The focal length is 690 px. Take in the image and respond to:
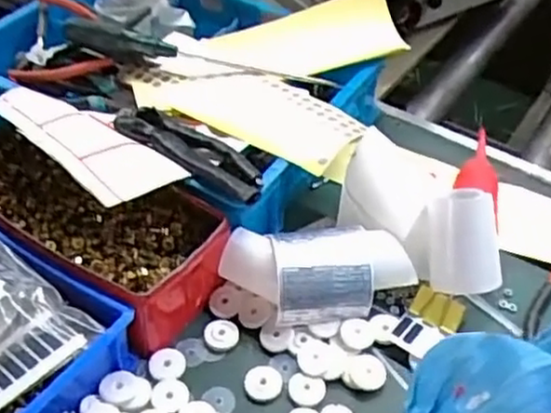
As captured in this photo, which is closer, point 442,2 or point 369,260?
point 369,260

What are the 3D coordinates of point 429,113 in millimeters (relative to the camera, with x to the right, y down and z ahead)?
(187, -113, 839)

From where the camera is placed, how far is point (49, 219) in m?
0.60

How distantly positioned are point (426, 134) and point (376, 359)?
303 millimetres

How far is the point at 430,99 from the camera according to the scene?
840 mm

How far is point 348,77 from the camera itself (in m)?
0.67

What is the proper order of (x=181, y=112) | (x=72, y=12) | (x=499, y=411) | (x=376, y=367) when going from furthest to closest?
(x=72, y=12) > (x=181, y=112) > (x=376, y=367) > (x=499, y=411)

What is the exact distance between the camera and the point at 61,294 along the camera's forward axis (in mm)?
498

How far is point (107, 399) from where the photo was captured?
19.23 inches

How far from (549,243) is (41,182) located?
47.2 cm

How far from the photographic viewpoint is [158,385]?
0.51 m

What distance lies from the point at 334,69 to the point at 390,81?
0.565 ft

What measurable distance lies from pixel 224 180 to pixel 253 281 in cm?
8.4

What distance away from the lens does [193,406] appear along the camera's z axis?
0.50 metres

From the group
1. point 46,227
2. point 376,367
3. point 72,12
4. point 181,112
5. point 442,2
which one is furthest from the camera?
point 442,2

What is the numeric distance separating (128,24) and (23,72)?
0.14m

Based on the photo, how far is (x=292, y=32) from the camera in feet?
2.24

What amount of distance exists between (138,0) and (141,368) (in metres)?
0.44

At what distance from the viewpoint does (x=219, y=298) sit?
1.872 ft

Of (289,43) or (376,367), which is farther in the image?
(289,43)

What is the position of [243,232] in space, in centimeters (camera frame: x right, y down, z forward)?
(-2.6, 2.1, 56.5)

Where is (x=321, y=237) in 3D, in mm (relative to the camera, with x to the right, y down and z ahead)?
(37, 25, 559)

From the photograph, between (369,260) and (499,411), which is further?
(369,260)
